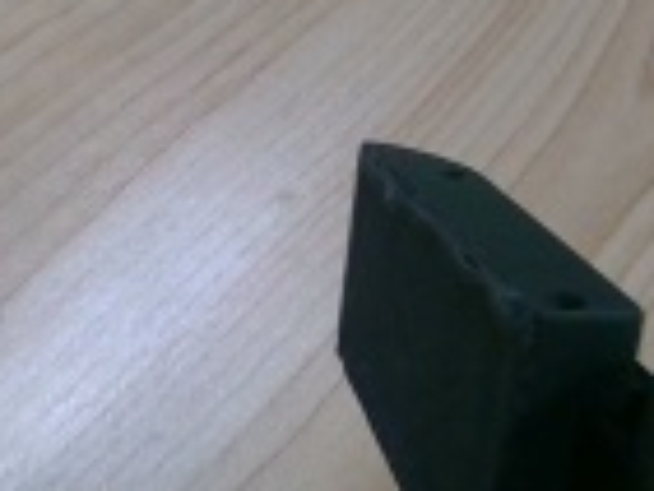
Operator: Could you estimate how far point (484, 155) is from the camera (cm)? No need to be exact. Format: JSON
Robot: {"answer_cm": 20}
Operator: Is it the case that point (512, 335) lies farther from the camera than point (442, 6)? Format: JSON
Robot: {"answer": false}
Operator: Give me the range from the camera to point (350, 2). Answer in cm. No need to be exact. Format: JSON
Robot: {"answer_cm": 21}
